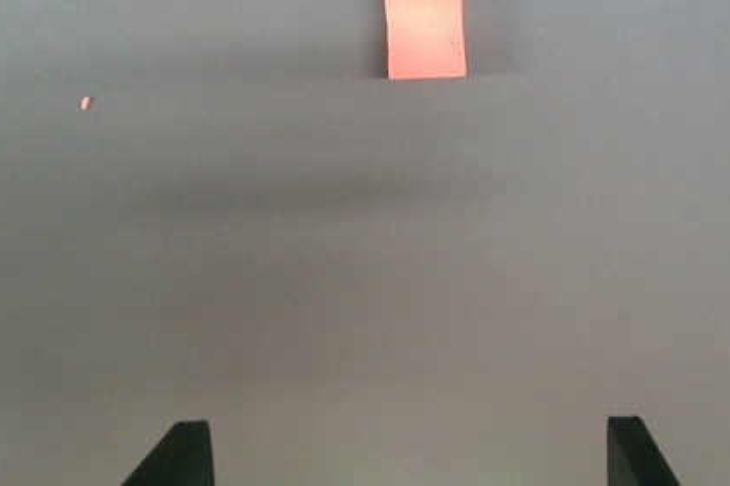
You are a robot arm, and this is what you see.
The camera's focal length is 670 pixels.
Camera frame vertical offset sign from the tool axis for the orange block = up
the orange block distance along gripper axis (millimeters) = 359
